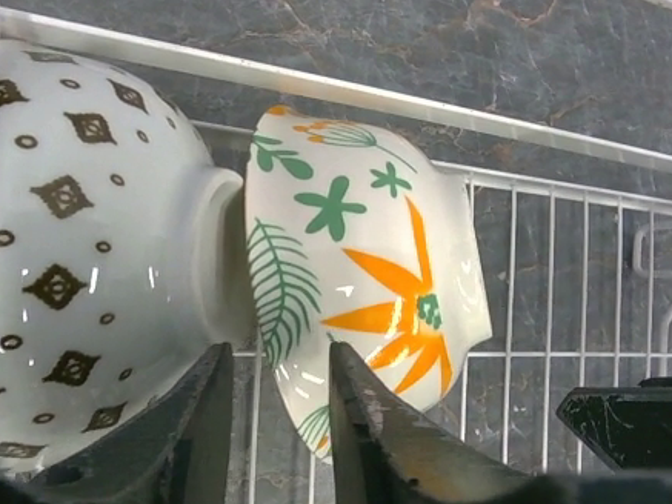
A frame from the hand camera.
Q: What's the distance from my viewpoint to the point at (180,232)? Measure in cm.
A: 14.9 cm
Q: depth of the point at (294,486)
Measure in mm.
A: 285 mm
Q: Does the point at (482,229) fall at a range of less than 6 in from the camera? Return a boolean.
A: False
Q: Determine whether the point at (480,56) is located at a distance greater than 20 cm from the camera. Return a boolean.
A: True
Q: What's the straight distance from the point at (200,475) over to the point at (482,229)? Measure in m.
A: 0.295 m
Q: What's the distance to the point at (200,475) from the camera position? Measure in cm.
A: 8.3 cm
